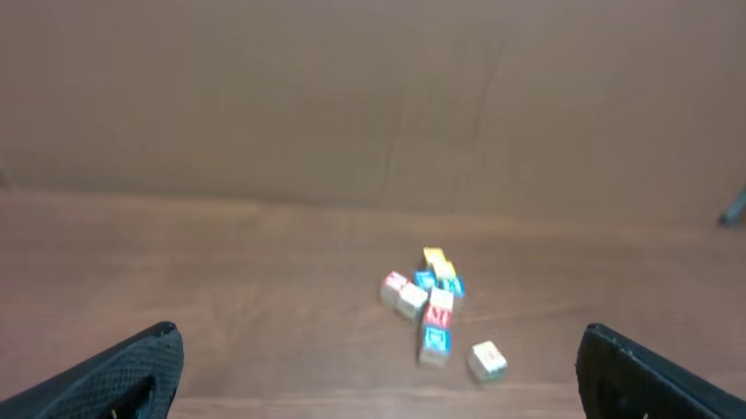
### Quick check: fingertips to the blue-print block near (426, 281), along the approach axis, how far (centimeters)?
36.0 centimeters

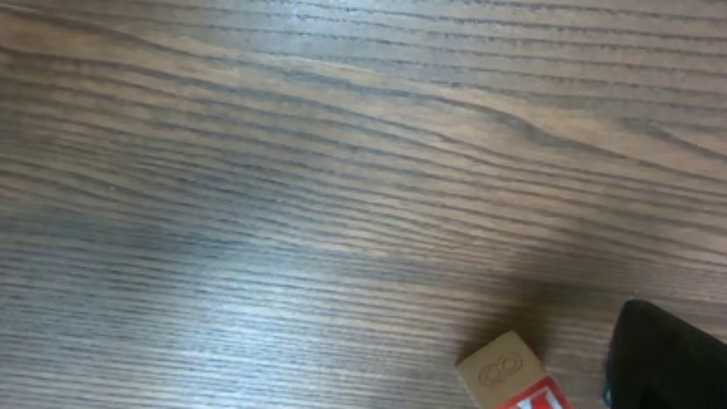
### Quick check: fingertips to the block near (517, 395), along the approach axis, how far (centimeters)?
8.8 centimeters

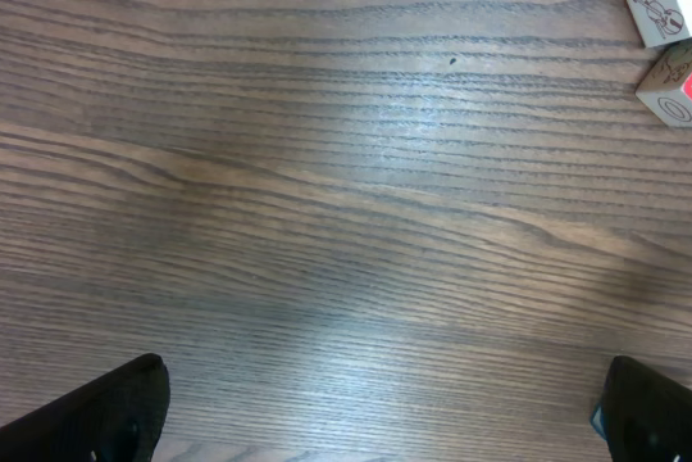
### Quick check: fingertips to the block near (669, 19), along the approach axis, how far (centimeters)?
14.1 centimeters

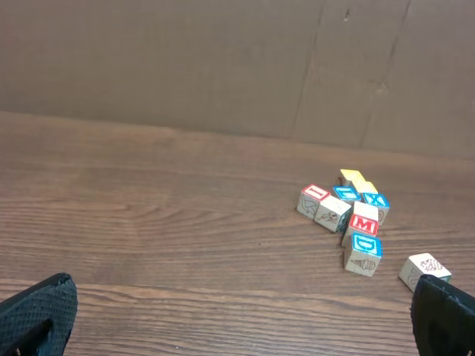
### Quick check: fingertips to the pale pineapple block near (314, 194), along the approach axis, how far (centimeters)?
28.8 centimeters

